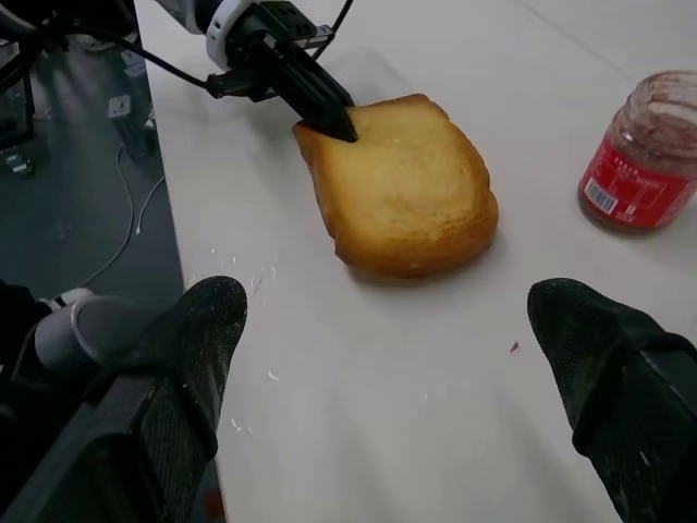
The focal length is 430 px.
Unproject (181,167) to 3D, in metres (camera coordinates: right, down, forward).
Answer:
(-0.126, -0.075, 0.335)

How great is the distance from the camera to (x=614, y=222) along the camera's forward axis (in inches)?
10.12

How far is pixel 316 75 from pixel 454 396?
224 mm

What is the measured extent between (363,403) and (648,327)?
0.168m

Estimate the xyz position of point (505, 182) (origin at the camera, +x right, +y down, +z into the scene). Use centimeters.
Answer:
(11.4, -5.7, 30.0)

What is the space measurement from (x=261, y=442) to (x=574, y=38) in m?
0.424

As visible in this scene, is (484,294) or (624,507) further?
(484,294)

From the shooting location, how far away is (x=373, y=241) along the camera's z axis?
0.789 ft

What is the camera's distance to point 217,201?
0.311m

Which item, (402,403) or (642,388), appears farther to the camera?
(402,403)

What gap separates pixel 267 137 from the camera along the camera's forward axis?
0.345m

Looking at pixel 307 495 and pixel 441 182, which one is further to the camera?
pixel 441 182

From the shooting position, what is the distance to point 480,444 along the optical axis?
0.206 meters

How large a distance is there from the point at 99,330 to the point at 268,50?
0.924 ft

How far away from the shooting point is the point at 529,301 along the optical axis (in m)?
0.102

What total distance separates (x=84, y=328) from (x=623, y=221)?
417 mm

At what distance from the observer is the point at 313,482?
0.204 metres

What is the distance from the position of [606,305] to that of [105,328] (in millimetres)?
411

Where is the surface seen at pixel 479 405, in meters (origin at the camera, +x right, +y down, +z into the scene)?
(0.069, 0.072, 0.216)

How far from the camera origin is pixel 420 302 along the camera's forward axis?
252 millimetres

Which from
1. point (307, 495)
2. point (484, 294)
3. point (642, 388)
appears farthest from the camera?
point (484, 294)

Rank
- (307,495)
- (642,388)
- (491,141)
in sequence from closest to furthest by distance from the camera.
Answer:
(642,388)
(307,495)
(491,141)

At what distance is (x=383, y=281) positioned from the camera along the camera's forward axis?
26.2 cm
